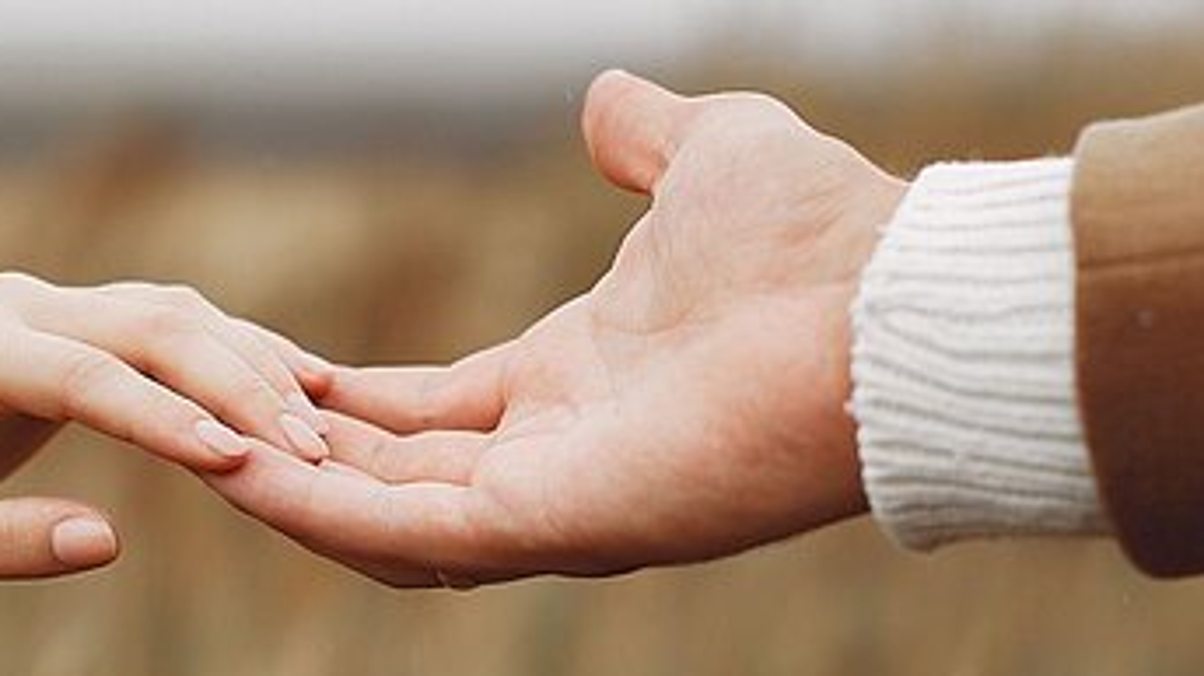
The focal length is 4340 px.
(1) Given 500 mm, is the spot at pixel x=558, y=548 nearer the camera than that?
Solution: no
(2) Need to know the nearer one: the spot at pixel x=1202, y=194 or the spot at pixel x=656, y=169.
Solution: spot at pixel x=1202, y=194
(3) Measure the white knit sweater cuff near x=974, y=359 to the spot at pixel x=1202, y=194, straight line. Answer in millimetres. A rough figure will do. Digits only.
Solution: 75
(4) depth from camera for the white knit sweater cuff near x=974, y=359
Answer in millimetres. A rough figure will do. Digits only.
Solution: 1112
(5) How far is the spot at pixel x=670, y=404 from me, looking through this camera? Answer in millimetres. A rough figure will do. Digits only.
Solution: 1166
